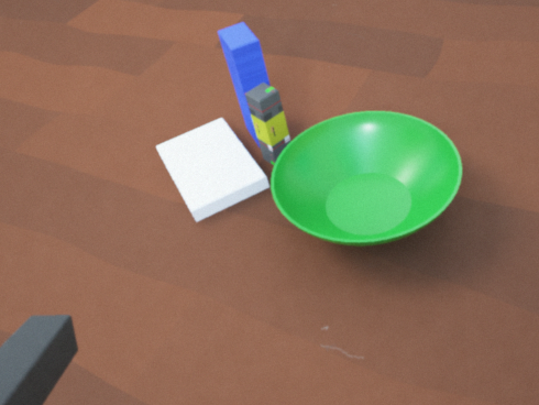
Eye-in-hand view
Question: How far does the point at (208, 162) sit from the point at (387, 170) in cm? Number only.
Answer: 11.3

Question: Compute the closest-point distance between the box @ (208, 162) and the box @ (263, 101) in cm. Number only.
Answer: 0.8

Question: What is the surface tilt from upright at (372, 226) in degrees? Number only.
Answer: 90

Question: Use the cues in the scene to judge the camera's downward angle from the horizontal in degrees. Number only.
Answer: 44

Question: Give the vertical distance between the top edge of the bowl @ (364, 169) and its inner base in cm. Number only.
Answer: 2.6

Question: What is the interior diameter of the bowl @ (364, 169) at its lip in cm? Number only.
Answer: 9.8

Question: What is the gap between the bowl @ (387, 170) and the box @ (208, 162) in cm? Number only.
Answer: 2.2

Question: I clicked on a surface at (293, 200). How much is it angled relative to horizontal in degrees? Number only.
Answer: 46

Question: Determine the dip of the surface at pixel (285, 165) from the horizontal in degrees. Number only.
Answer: 59

